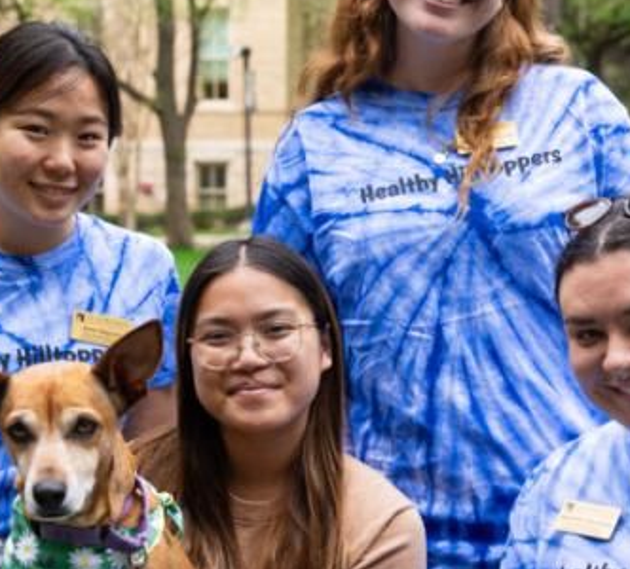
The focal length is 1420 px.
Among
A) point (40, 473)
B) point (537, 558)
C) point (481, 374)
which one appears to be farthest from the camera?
point (481, 374)

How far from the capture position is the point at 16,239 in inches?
108

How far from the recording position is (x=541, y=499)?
2.48 m

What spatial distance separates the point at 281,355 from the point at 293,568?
0.40 meters

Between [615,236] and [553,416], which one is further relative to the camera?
[553,416]

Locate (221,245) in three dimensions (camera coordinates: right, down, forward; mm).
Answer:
(-185, -76, 2814)

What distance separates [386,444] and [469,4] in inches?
36.7

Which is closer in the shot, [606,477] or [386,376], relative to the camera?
[606,477]

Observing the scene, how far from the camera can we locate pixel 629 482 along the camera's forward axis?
7.84 ft

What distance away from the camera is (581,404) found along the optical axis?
2.95m

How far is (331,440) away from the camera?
9.12 feet

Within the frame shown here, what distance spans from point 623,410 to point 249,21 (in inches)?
1366

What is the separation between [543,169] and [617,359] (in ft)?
2.59

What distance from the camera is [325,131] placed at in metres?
3.09

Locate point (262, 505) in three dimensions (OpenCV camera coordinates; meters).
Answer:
(-0.10, 0.43, 2.75)

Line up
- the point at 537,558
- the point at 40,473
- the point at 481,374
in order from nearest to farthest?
1. the point at 40,473
2. the point at 537,558
3. the point at 481,374

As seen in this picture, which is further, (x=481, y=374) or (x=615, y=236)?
(x=481, y=374)

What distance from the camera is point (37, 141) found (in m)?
2.67

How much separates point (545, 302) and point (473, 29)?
591 mm

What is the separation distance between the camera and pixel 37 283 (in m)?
2.74

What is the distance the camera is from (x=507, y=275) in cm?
291

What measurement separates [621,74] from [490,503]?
45014 millimetres

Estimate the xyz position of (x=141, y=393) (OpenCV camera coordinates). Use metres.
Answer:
(-0.27, 0.17, 2.24)
